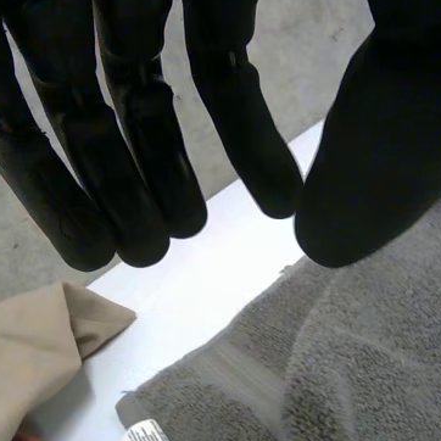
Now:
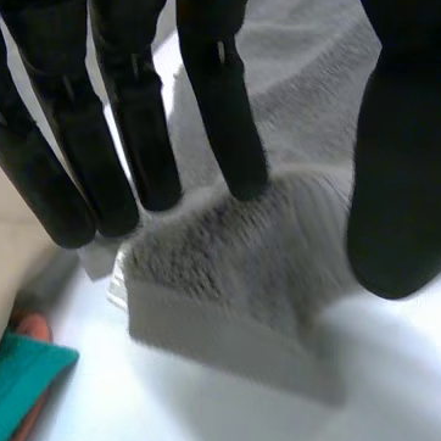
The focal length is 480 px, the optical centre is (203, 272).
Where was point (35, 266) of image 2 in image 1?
[48, 395]
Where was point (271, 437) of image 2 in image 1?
out of view
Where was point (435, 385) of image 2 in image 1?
out of view
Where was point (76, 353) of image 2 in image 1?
out of view
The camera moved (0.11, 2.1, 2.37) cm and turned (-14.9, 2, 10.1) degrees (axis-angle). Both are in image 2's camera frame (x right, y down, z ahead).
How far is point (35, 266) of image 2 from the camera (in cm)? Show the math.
Match in image 1: (48, 395)
Lens distortion: small
Without the rotation = (48, 395) rotated by (14.9, -2, -10.1) degrees = (48, 295)
Parallax in y = 295 - 266 = 29 px
Pixels from centre = 295 - 272 = 23 px
Depth = (focal length * move down - pixels from centre * move ahead) / parallax = (480 * 2.1 - 23 * 2.37) / 29 = (1008 - 54.51) / 29 = 953.49 / 29 = 32.9 cm
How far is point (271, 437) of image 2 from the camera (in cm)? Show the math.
Match in image 1: out of view, so can't triangulate
Depth by eye ≈ 19.2 cm
